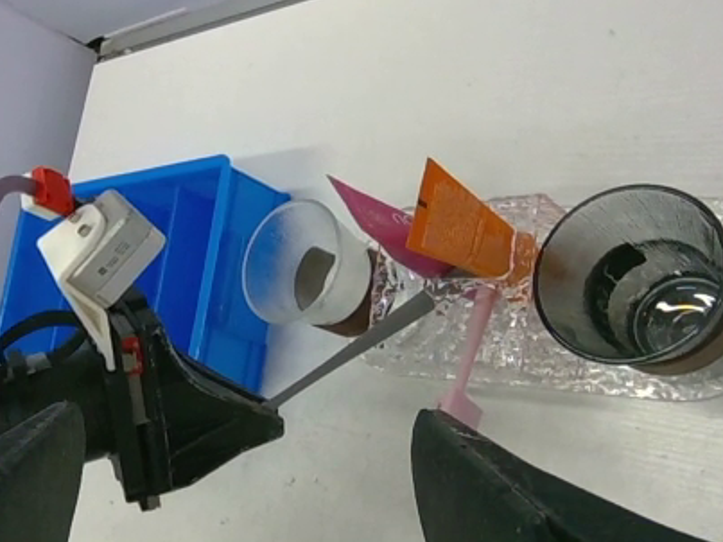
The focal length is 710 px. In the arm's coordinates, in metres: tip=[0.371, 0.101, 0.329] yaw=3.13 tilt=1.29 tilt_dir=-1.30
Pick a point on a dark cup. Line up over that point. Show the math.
Dark cup: pixel (639, 288)
Where the gripper would land: (663, 507)
Error right in the picture: about 0.016 m (measured in the arm's xy plane; from this camera angle, the point appears left of the landing spot)
Error up in the picture: about 0.110 m
Picture right, in the arm's axes = (cos(yaw), sin(yaw)) = (cos(3.13), sin(3.13)) = (-1.000, 0.012)
Picture up, in the arm's axes = (-sin(yaw), cos(yaw)) = (-0.012, -1.000)
Move = error right * picture right + error up * picture up = 0.016 * (-1.000, 0.012) + 0.110 * (-0.012, -1.000) = (-0.017, -0.110) m
New position = tip + move = (0.371, 0.101) + (-0.017, -0.110) = (0.354, -0.009) m
Length of the move = sqrt((-0.017)^2 + (-0.110)^2) = 0.111 m
Already lined up (within 0.02 m)? 0.111 >= 0.02, so no
